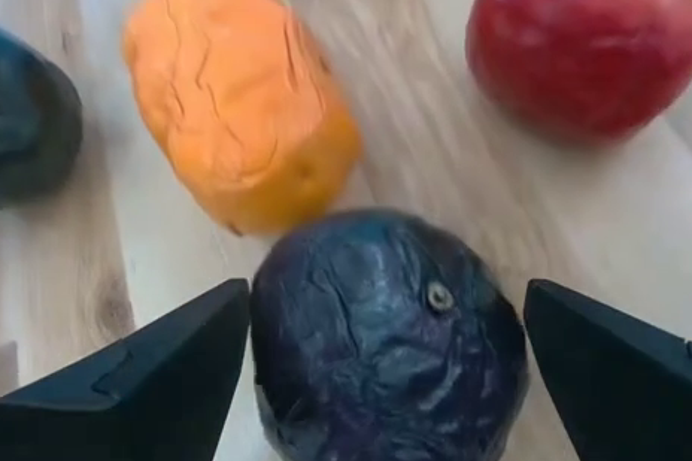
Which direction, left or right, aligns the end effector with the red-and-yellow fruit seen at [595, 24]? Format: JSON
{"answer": "right"}
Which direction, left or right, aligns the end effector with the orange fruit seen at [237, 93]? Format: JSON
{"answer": "left"}
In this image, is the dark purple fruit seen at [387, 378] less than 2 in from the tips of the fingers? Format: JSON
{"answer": true}
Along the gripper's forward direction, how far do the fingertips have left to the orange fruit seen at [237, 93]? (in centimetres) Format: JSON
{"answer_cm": 2.8}
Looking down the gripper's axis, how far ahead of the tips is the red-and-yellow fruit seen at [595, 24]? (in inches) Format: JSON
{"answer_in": 0.5}
